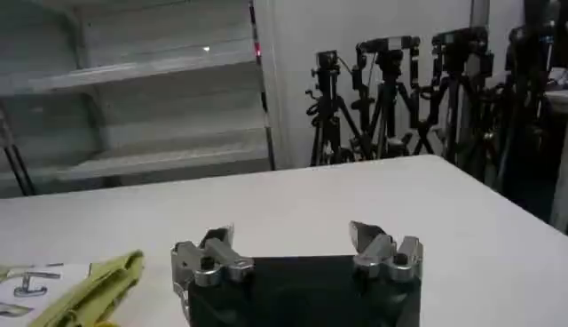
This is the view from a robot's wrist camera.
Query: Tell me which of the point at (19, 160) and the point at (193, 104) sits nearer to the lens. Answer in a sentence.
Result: Of the point at (19, 160) and the point at (193, 104), the lower depth value goes to the point at (19, 160).
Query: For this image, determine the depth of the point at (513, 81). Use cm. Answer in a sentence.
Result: Looking through the camera, the point at (513, 81) is about 120.5cm away.
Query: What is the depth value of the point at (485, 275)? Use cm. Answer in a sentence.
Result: The picture puts the point at (485, 275) at a depth of 30.3cm.
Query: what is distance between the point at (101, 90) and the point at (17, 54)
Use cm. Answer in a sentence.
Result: The real-world distance between the point at (101, 90) and the point at (17, 54) is approximately 36.0cm.
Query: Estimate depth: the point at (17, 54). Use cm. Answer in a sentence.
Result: The z-distance from the camera to the point at (17, 54) is 111.5cm.
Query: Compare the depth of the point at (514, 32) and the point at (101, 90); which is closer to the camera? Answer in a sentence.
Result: Looking at the point at (514, 32) and the point at (101, 90), what sits nearer the lens is the point at (514, 32).
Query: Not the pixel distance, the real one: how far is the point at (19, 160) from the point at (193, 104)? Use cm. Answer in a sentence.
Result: As the crow flies, the point at (19, 160) to the point at (193, 104) is 71.3cm.
